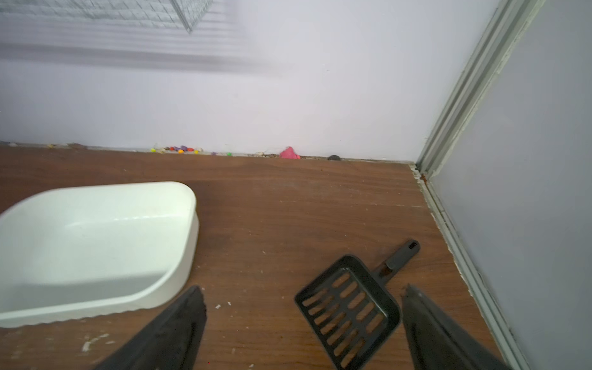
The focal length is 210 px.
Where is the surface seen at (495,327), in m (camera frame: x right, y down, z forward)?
(0.287, 0.191, 0.309)

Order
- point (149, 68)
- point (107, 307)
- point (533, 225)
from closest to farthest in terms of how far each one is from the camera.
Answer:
point (107, 307) → point (533, 225) → point (149, 68)

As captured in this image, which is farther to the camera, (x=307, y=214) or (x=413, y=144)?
(x=413, y=144)

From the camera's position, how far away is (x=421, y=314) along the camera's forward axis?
81mm

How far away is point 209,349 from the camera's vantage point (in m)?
0.267

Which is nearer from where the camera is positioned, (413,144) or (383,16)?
(383,16)

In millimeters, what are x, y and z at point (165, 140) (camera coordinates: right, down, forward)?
(-304, -98, 504)

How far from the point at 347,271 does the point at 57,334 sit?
371 mm

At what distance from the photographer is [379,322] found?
0.948ft

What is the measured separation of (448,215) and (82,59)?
2.588 ft

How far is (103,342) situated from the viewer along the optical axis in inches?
10.49

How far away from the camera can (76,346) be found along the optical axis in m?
0.263

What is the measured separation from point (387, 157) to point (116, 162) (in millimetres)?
604

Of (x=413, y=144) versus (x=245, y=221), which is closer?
(x=245, y=221)

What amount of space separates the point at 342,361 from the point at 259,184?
0.303m

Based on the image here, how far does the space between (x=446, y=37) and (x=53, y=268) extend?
2.249 ft

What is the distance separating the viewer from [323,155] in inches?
20.25

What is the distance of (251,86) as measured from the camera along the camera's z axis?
413 mm

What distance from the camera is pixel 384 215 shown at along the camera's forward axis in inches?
16.09

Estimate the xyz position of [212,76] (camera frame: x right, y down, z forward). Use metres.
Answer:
(-0.160, -0.194, 0.411)

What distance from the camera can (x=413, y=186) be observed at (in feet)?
1.530

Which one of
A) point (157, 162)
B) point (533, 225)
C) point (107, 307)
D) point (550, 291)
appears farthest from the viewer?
point (157, 162)

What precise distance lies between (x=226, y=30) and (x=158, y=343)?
421mm
